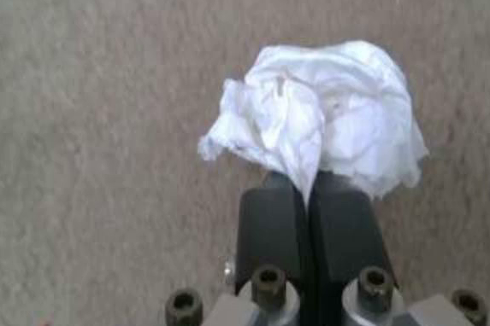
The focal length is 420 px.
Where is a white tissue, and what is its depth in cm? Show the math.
Position in the image: (311, 109)
Edge pixels: (210, 130), (413, 117)
Apparent size = √((413 - 210)² + (130 - 117)²) = 203 px
Real size ≈ 6.9 cm
Distance from the camera = focal length × real size / apparent size = 420 × 6.9 / 203 = 14.3 cm
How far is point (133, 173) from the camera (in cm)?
15.7
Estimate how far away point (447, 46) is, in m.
0.149
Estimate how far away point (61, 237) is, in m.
0.160
